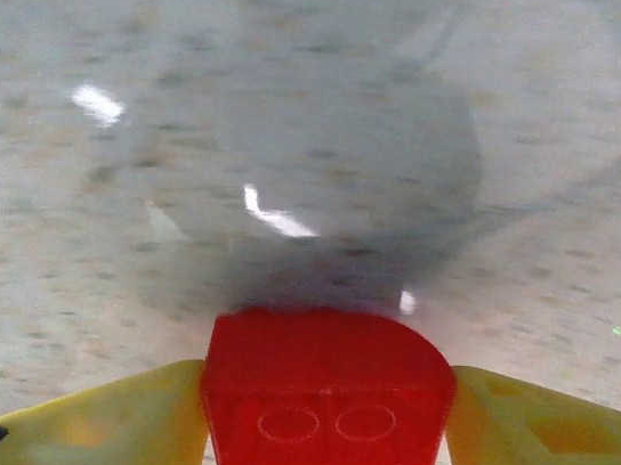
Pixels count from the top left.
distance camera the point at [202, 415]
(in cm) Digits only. 8.8
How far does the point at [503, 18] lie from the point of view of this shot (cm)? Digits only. 7.0
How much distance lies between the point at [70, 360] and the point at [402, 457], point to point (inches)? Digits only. 3.3
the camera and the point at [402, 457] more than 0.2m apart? Nope
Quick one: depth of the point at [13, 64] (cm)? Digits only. 7.4
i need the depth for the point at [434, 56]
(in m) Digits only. 0.073
